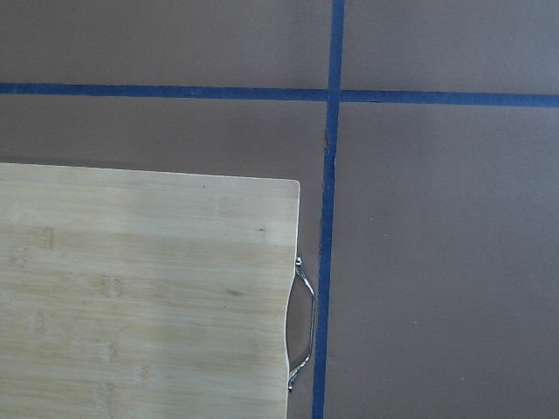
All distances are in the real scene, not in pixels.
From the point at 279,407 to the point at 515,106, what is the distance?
0.325 meters

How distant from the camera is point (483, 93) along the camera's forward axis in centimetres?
34.0

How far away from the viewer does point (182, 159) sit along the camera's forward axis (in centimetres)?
35.9

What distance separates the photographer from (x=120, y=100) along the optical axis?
1.189 ft

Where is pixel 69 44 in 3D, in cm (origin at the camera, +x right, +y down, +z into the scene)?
(-19.1, -14.8, 36.5)

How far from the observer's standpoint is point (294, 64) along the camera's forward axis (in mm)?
351

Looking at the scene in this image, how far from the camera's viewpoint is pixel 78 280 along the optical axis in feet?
1.161

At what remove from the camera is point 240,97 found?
35.5 cm

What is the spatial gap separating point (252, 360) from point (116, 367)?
0.120 metres

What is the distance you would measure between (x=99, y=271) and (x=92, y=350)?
7.1 cm

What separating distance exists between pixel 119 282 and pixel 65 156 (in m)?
0.125

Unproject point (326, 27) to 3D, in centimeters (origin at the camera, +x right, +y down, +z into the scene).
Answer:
(3.9, -15.6, 34.8)

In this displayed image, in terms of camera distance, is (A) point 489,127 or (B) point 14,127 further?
(B) point 14,127

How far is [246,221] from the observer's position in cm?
34.5

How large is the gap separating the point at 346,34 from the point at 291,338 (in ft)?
0.877

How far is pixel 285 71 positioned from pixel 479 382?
0.316m

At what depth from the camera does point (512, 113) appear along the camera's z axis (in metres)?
0.338

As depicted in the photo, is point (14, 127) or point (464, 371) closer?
point (464, 371)

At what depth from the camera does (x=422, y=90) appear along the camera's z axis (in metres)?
0.343

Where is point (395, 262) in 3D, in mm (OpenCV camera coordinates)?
(99, 47, 348)
